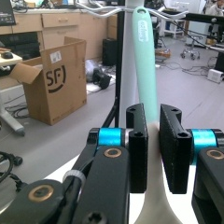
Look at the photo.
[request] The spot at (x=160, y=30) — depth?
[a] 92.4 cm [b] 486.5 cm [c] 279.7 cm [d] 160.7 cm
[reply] b
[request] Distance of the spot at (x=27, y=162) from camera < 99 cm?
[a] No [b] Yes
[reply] a
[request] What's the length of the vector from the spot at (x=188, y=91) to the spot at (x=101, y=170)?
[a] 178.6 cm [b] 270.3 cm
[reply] b
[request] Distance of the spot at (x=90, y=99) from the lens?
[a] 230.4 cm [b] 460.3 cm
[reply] a
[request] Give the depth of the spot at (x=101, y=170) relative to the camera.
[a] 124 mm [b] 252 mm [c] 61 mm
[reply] c
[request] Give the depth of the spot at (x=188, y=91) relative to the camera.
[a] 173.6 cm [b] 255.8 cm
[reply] b
